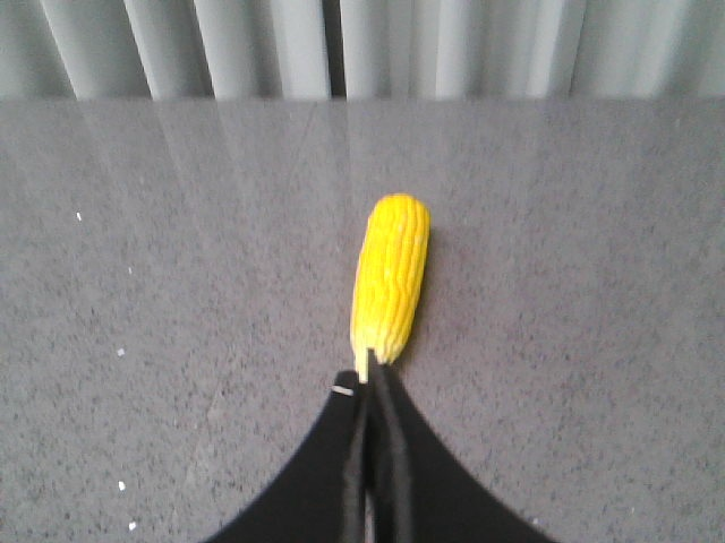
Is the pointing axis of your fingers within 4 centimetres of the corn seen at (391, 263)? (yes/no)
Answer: no
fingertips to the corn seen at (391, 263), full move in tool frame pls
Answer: right by 1.8 centimetres, down by 7.4 centimetres and forward by 27.9 centimetres
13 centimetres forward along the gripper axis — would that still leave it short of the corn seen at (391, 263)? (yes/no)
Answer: yes
